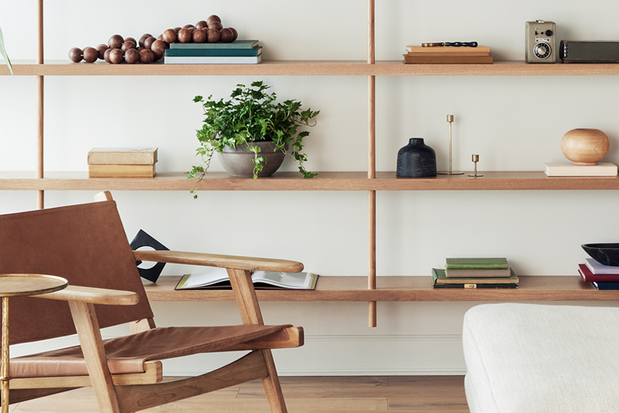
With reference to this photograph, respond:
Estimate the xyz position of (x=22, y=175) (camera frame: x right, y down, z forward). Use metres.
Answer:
(-1.05, -0.12, 3.76)

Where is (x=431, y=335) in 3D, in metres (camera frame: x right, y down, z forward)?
(0.46, 0.49, 3.78)

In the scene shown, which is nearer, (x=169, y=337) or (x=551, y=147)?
(x=169, y=337)

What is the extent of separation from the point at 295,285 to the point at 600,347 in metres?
1.38

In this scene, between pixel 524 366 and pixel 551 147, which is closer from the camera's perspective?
pixel 524 366

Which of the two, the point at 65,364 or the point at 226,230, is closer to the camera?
the point at 65,364

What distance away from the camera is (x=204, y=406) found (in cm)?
344

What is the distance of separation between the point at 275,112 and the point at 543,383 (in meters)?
1.72

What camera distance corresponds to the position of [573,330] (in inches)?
99.6

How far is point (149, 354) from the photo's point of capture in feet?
8.55

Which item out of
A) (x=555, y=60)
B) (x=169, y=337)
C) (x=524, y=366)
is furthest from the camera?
(x=555, y=60)

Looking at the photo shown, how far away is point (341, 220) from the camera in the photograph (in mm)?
3780

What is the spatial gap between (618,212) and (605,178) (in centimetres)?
36

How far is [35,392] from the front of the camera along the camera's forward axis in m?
2.70

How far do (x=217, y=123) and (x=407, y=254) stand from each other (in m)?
0.87

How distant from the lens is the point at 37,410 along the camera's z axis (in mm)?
3435

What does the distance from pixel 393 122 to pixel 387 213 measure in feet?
1.13

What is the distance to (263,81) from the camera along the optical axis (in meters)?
3.72

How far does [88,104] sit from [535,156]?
1.68 metres

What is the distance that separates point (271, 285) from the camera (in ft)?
11.6

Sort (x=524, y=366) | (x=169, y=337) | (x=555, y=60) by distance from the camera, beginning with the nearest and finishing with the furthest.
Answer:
1. (x=524, y=366)
2. (x=169, y=337)
3. (x=555, y=60)

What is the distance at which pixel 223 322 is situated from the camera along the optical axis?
3.87 m

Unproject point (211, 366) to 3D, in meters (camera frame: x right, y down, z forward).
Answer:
(-0.36, 0.60, 3.84)
